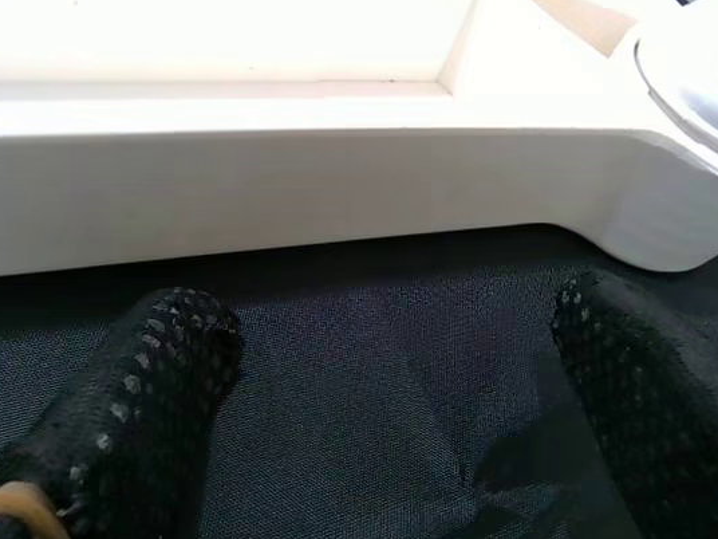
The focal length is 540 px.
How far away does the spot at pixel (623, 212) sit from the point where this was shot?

It's about 148 mm away.

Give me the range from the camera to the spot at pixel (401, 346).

Somewhere near 123 mm.

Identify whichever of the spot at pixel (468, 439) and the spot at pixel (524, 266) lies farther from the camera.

The spot at pixel (524, 266).

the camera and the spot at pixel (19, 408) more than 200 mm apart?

no

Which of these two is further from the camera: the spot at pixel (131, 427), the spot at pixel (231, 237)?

The farther one is the spot at pixel (231, 237).

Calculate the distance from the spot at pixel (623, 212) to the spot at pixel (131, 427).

133 mm

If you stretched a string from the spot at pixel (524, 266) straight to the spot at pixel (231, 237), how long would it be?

roughly 85 mm

